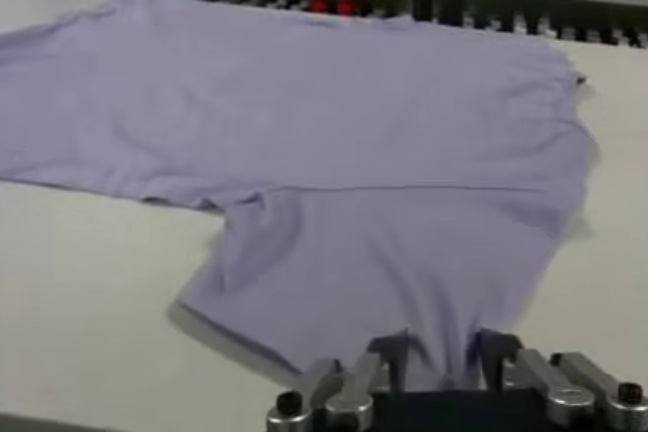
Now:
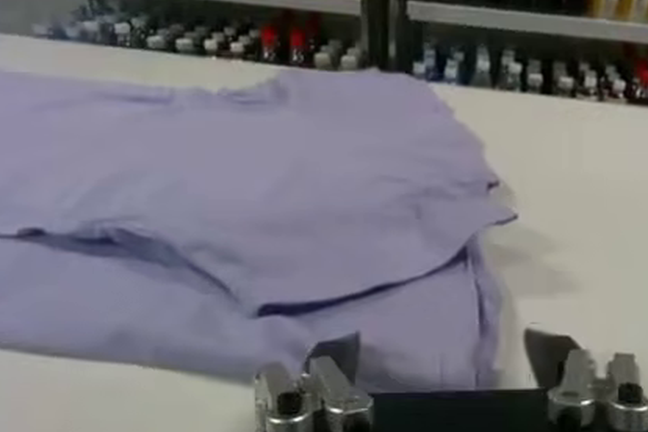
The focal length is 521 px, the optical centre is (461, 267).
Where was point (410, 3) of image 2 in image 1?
out of view
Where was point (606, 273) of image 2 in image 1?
[630, 164]
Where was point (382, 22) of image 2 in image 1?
out of view
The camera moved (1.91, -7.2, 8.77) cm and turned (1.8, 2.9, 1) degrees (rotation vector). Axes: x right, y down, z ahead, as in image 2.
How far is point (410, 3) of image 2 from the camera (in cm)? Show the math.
Same point in image 1: out of view, so can't triangulate
Estimated depth ≈ 122.5 cm
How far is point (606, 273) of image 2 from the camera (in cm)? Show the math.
Same point in image 1: (630, 164)
Lens distortion: small
Corrected for the turn = (630, 164) rotated by (-1.8, -2.9, -1) degrees = (599, 180)
Parallax in y = 180 − 273 = -93 px
Pixels from centre = 180 − 267 = -87 px
Depth = (focal length × move down − pixels from centre × move ahead) / parallax = (521 × (-7.2) − (-87) × 8.77) / (-93) = (-3751.2 − (-762.99)) / (-93) = -2988.21 / (-93) = 32.1 cm
